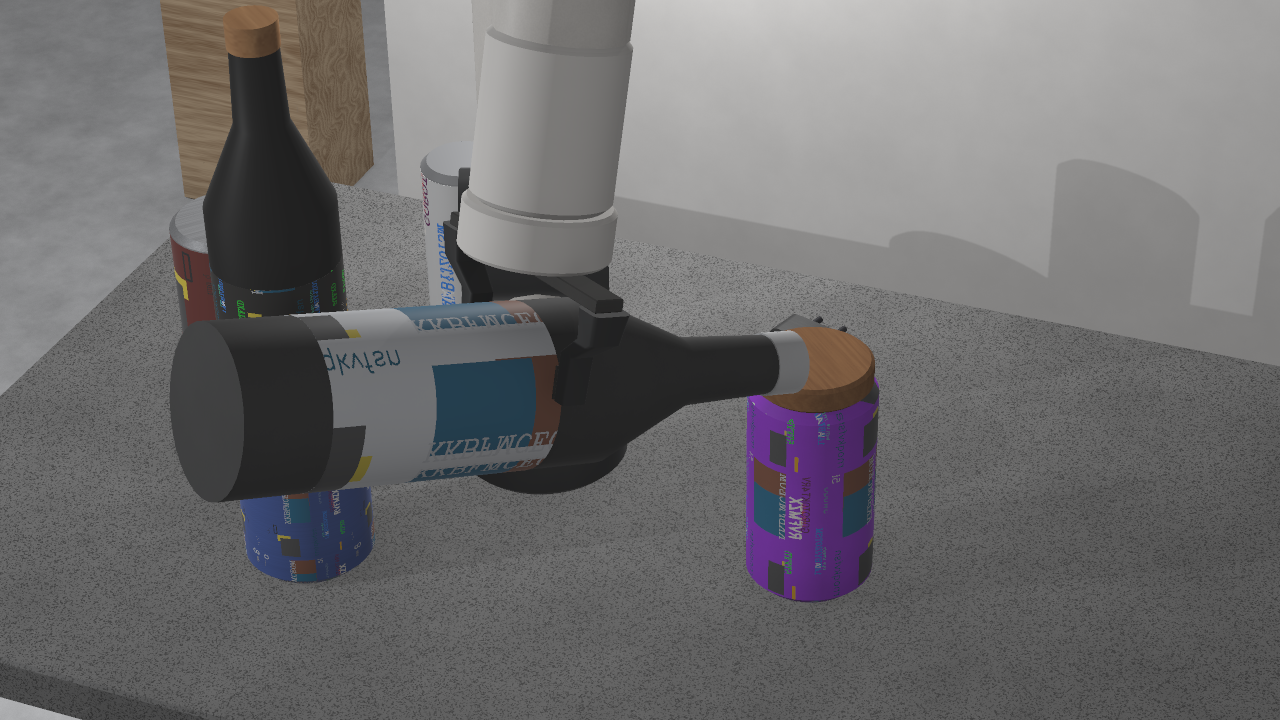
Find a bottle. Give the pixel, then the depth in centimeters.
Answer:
(435, 393), 112.5 centimeters

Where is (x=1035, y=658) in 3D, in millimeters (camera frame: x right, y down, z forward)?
(215, 163, 1452)

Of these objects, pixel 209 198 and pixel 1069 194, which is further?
pixel 1069 194

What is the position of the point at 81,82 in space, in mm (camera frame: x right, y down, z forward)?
(-722, -359, 3444)

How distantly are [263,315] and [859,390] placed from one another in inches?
13.49

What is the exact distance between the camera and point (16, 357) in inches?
114.29

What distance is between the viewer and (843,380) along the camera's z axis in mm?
1422

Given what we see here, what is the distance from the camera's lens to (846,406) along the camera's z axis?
4.669ft

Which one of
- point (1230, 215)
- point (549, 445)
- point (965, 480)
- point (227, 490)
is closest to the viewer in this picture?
point (227, 490)

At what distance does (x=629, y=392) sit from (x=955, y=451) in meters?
0.481

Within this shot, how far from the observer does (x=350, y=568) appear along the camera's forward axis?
1516 millimetres

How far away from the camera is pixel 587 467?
157.9 cm

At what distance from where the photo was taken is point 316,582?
4.976 feet

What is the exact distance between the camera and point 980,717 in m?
1.412

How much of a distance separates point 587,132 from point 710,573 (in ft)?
1.489

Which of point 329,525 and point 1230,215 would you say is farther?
point 1230,215

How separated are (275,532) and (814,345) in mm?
320

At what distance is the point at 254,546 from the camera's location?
1.511 meters
